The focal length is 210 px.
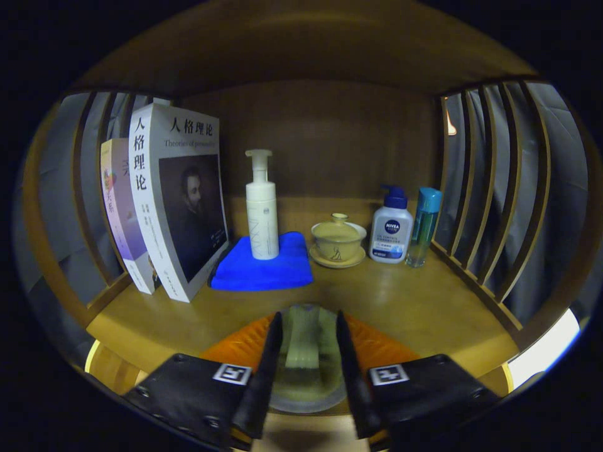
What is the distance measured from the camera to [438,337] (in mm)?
150

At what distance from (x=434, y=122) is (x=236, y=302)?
483 millimetres

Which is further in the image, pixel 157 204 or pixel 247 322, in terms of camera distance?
pixel 247 322

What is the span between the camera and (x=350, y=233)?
0.928 ft

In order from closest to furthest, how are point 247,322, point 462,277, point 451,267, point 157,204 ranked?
1. point 157,204
2. point 247,322
3. point 462,277
4. point 451,267

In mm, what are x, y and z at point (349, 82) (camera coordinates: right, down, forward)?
(82, -307, 282)

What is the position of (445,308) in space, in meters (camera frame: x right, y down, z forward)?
(0.180, 0.118, 0.191)

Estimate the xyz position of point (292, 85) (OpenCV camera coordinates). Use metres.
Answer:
(-0.022, -0.299, 0.292)

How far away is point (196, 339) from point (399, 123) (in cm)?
48.1

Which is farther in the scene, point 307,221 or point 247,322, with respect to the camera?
point 307,221

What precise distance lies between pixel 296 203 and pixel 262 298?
0.211m

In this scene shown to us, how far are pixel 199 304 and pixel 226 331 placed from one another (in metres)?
0.063

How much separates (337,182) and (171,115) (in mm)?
296

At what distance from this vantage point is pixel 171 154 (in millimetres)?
184

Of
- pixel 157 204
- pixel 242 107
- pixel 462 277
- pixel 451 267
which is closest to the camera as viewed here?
pixel 157 204

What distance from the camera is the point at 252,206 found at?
28.4cm

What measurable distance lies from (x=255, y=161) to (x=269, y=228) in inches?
4.49

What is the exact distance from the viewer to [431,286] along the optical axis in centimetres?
23.9

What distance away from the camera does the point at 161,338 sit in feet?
0.504

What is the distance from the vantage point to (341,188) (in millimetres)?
365

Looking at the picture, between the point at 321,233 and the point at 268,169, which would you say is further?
the point at 268,169

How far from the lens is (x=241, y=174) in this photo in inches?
14.33

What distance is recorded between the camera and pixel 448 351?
0.418 ft
